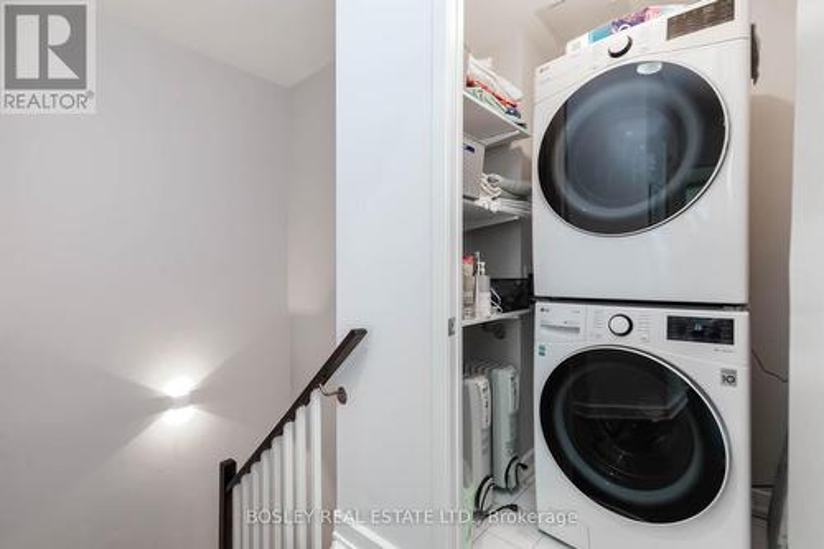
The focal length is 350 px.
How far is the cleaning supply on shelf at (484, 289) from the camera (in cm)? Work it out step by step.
Edges: (483, 261), (483, 318)
True size: about 21.5 cm
Apparent size = 318 - 261 = 57 px
Depth = focal length * true size / apparent size = 350 * 21.5 / 57 = 132.0 cm
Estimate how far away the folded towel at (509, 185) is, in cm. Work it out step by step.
Edges: (480, 184), (531, 187)
True size: about 22.5 cm
Apparent size = sqrt((531 - 480)^2 + (187 - 184)^2) = 51 px
Depth = focal length * true size / apparent size = 350 * 22.5 / 51 = 154.4 cm
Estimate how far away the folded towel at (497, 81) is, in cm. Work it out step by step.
Edges: (466, 58), (523, 95)
True size: about 28.1 cm
Apparent size = sqrt((523 - 466)^2 + (95 - 58)^2) = 68 px
Depth = focal length * true size / apparent size = 350 * 28.1 / 68 = 144.6 cm
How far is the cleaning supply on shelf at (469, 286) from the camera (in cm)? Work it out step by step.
Edges: (468, 254), (468, 318)
True size: about 23.1 cm
Apparent size = 318 - 254 = 64 px
Depth = focal length * true size / apparent size = 350 * 23.1 / 64 = 126.3 cm
